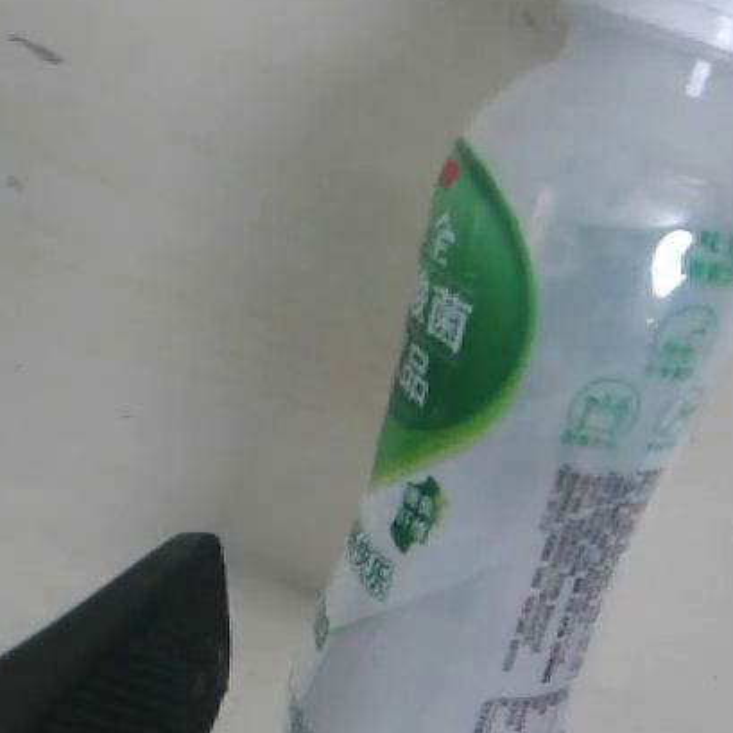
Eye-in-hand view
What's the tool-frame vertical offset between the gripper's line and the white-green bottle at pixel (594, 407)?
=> up 14 mm
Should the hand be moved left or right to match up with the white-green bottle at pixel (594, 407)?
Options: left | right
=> right
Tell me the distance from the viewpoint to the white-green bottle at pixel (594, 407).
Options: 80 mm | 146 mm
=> 146 mm
